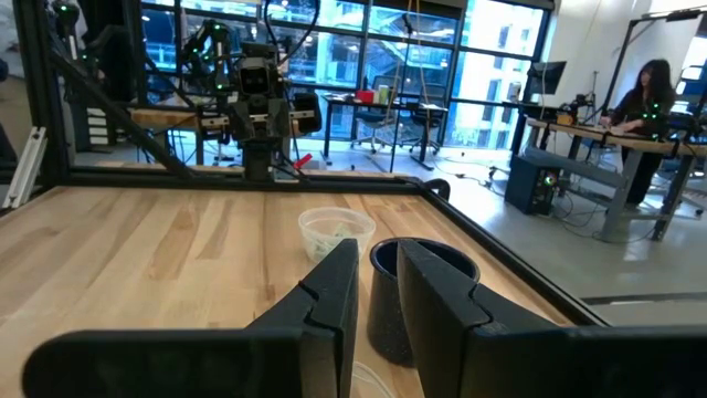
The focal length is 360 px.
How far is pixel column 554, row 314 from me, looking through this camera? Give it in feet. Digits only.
1.4
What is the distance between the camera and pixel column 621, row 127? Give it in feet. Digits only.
9.6
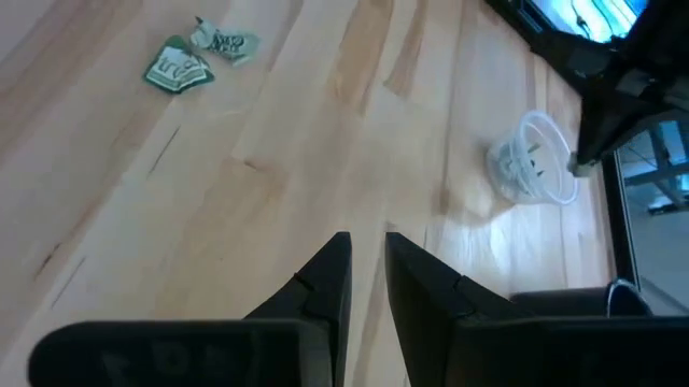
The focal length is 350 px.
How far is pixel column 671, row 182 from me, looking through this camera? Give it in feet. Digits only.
9.2
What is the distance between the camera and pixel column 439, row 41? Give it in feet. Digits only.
1.3
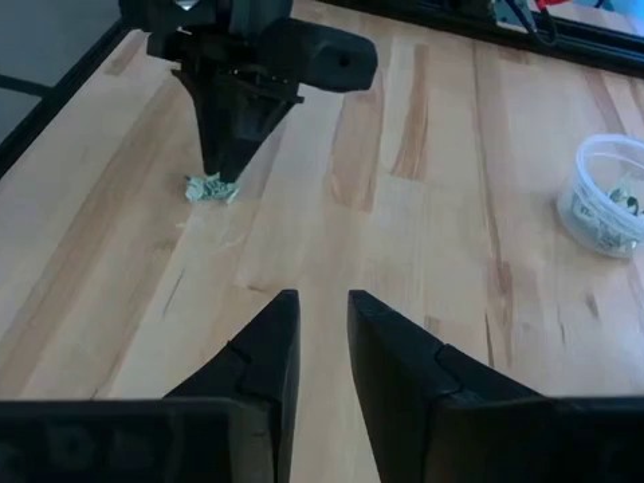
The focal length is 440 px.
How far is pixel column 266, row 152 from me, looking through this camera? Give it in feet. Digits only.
1.2
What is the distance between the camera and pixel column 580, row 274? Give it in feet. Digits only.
1.2
